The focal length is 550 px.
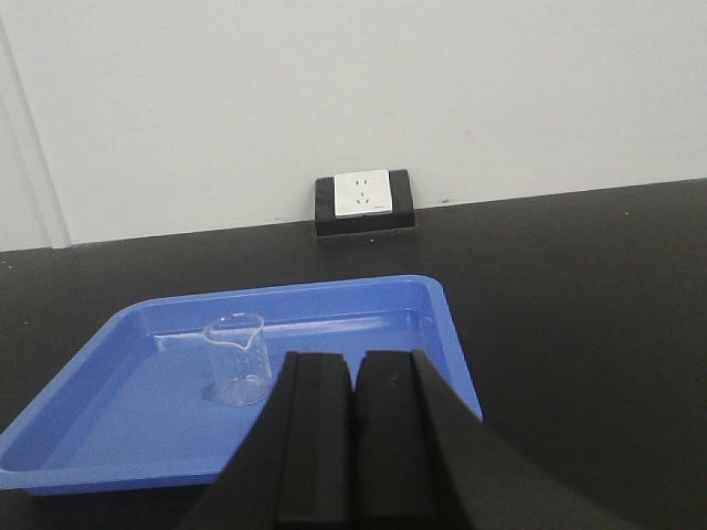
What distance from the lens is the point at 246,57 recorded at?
31.35 inches

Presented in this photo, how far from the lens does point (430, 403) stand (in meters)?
0.09

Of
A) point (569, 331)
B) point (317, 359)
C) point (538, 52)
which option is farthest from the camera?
point (538, 52)

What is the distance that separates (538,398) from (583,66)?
1.870 ft

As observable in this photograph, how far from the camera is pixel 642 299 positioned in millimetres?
519

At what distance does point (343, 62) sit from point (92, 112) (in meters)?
0.38

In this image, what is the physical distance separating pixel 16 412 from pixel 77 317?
18.4 cm

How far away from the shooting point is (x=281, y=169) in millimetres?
851

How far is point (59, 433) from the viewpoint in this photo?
412 mm

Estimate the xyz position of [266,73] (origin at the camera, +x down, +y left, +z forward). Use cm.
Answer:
(-25.3, 12.7, 80.3)

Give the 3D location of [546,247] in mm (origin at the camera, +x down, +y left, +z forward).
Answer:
(1, -232, 662)

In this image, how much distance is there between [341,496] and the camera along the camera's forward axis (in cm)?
7.4

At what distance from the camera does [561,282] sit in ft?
1.88

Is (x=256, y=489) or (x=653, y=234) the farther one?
(x=653, y=234)

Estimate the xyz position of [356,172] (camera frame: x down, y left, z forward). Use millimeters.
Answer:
(-115, -4, 851)

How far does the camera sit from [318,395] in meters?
0.10

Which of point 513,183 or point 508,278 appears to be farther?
point 513,183

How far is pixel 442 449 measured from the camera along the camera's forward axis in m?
0.08

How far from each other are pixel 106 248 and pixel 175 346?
1.318 ft

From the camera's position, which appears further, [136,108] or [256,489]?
[136,108]

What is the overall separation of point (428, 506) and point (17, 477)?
0.36m

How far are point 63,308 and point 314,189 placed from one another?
1.265 feet

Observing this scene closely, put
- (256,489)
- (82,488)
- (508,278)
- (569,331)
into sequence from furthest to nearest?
(508,278) > (569,331) > (82,488) > (256,489)
